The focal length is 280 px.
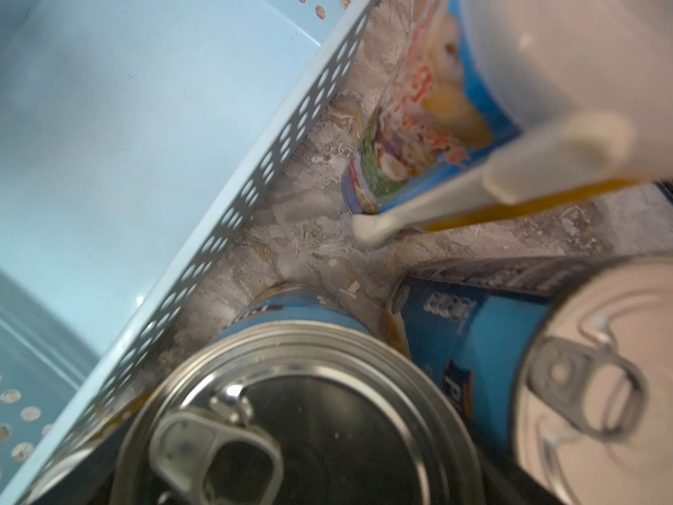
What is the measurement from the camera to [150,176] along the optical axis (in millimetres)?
166

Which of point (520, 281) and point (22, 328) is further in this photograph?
point (22, 328)

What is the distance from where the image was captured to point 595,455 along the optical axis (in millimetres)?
81

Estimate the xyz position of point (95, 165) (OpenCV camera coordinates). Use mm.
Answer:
(-154, -52, 161)

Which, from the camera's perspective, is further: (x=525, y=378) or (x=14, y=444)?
(x=14, y=444)

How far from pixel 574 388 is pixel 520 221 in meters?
0.142

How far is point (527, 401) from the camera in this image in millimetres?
78

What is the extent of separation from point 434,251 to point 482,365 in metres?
0.106

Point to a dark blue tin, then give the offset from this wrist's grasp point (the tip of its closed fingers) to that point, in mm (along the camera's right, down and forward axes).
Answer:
[610, 372], offset (80, -22, -14)

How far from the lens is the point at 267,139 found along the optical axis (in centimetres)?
9.6

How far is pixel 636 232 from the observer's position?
0.686 feet

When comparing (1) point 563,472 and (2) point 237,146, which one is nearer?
(1) point 563,472

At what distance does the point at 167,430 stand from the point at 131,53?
0.214 m

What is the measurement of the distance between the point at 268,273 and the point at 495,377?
0.127m

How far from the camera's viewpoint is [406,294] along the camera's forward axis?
0.161 meters

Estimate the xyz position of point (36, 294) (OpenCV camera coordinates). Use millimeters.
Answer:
(-188, 25, 154)

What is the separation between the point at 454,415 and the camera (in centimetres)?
6.9

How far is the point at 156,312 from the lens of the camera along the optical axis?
0.309 ft

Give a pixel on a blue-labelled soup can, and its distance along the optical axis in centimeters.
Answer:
(296,415), 6.4 centimeters
